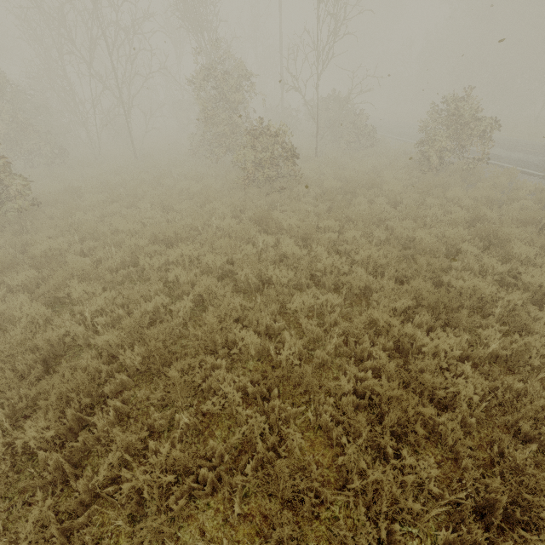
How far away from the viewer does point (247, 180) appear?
1040cm

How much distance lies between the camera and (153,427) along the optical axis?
3.61 m

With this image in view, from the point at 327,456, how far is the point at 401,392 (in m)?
1.19

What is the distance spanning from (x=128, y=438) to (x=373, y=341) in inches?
145

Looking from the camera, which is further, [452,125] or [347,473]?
[452,125]

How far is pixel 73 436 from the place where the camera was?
349 cm

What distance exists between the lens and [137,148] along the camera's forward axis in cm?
1931

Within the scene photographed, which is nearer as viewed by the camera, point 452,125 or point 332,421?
point 332,421

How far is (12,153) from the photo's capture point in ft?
44.7

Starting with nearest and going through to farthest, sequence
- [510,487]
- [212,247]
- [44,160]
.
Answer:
1. [510,487]
2. [212,247]
3. [44,160]

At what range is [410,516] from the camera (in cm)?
255

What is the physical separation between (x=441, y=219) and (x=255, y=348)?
7.02m

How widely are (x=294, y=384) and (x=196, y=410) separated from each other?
1.45 metres

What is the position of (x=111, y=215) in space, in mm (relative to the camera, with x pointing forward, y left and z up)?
(9547, 5624, 1984)

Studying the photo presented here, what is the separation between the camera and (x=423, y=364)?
400 cm

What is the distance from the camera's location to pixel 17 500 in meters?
2.96

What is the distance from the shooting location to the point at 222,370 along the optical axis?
388 centimetres

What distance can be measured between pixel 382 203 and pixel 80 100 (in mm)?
15915

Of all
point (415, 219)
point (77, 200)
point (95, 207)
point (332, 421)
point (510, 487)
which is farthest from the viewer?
point (77, 200)

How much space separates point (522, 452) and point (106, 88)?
795 inches

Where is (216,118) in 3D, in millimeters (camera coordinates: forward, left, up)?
(12609, 2581, 7112)

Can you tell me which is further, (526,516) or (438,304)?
(438,304)

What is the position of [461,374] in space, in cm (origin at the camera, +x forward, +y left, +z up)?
(401, -279, -150)
